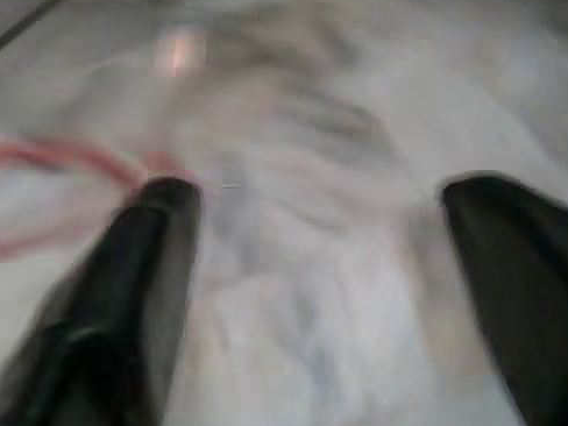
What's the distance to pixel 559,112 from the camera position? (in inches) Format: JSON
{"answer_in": 35.8}
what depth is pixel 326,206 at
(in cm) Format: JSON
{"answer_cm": 81.6}
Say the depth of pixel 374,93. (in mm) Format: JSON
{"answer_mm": 867}
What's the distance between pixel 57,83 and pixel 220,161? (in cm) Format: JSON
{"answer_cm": 32.9}
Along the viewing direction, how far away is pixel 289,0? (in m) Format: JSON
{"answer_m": 0.924}
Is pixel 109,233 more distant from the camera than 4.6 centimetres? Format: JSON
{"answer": true}
